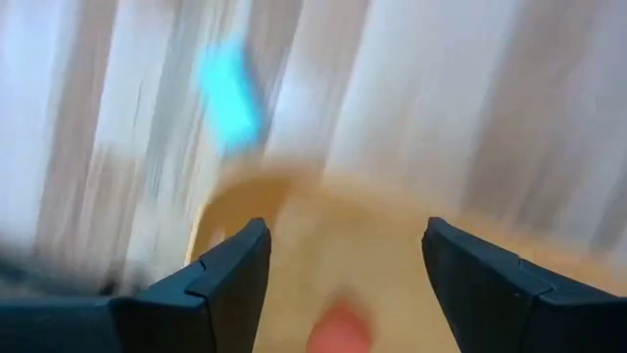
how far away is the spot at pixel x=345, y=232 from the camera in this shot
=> ~224 millimetres
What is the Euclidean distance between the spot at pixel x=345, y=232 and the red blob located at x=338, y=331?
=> ~68 millimetres
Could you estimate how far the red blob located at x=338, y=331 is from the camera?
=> ~219 millimetres
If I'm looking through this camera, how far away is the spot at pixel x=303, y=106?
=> ~218 millimetres
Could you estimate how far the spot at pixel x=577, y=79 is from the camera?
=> ~194 millimetres
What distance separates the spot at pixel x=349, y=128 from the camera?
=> ~216 millimetres
